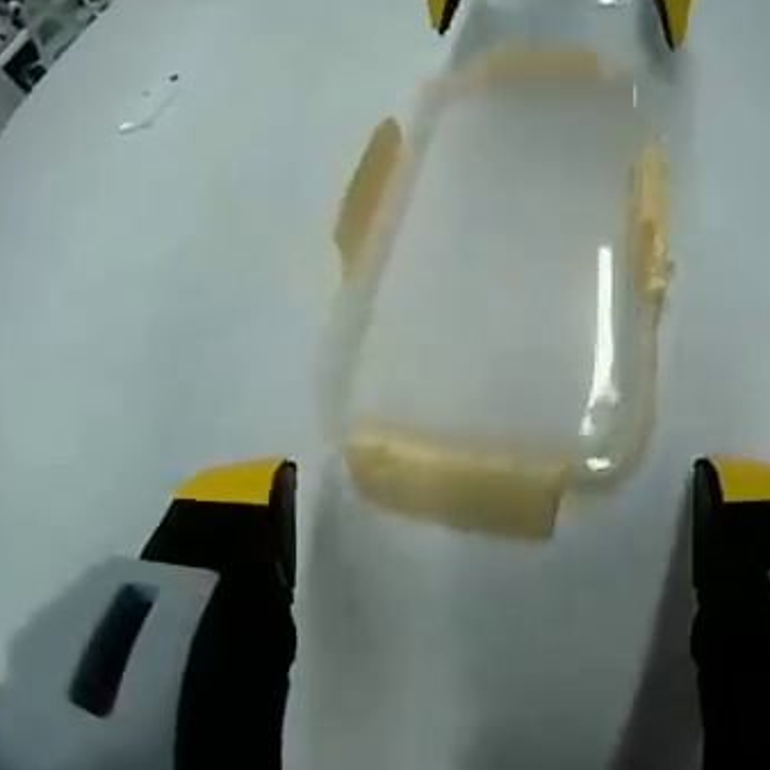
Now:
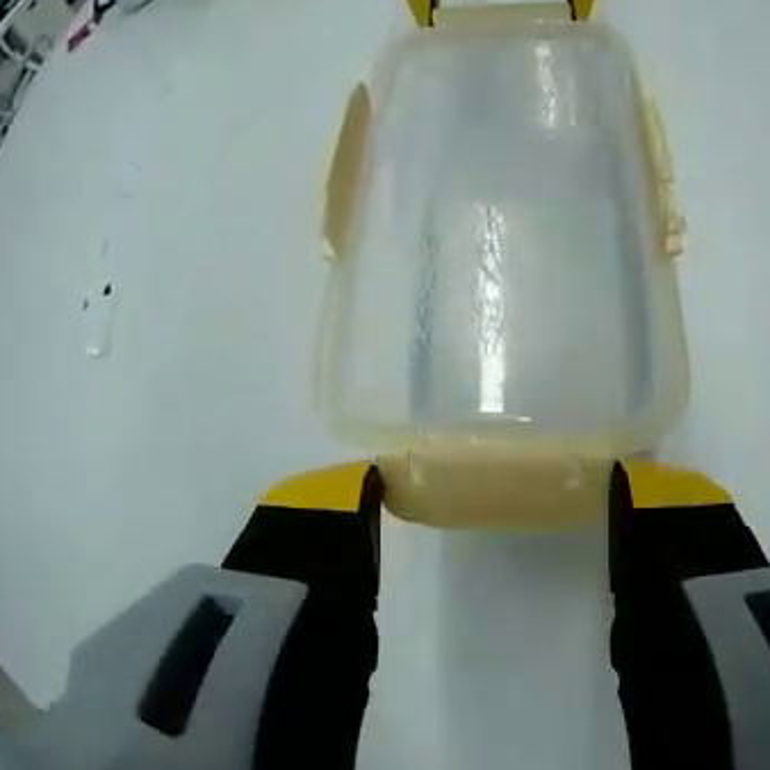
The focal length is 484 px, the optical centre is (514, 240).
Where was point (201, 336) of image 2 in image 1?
[260, 88]
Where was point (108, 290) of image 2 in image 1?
[171, 82]
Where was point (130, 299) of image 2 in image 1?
[193, 82]
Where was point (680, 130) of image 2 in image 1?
out of view
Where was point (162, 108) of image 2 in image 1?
out of view
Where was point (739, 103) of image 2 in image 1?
out of view
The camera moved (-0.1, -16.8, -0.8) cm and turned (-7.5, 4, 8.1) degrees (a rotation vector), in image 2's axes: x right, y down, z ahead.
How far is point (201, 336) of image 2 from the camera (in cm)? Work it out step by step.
Match in image 1: (260, 88)
Lens distortion: too large to triangulate
Estimated depth ≈ 25.5 cm
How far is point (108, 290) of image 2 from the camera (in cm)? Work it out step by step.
Match in image 1: (171, 82)
Lens distortion: too large to triangulate
Estimated depth ≈ 28.5 cm
